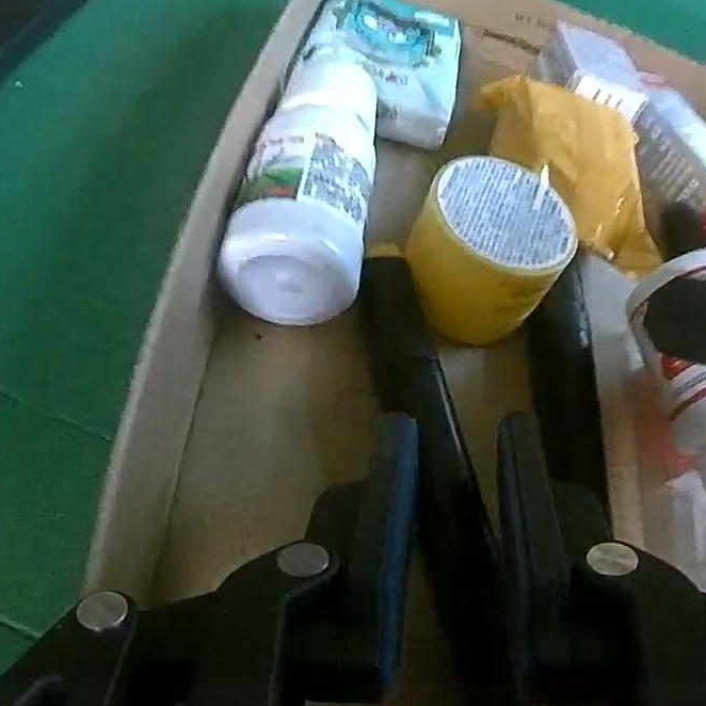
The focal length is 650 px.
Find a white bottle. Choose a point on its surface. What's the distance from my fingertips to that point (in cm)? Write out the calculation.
Where the fingertips would meet: pixel (447, 443), depth ≈ 13.1 cm
White bottle: pixel (289, 267), depth ≈ 13.4 cm
Forward = object depth - fingertip depth = 13.4 - 13.1 = 0.3 cm
Right of the fingertips ≈ -3.3 cm
Down from the fingertips ≈ -3.6 cm
Total distance = √(forward² + right² + down²) = √(0.3² + (-3.3)² + (-3.6)²) = 4.9 cm
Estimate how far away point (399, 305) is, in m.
0.152
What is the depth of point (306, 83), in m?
0.170
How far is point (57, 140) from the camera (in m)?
0.162
